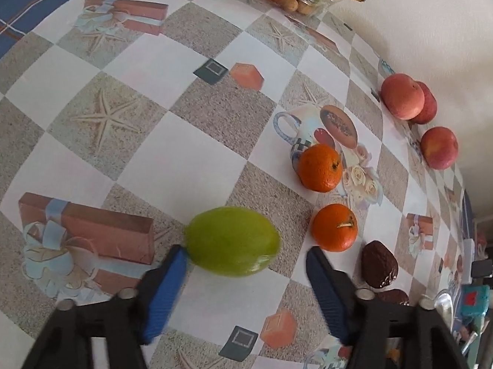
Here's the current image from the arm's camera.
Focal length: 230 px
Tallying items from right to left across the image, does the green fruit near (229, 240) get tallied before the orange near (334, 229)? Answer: No
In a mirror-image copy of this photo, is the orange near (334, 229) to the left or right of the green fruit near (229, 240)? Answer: Left
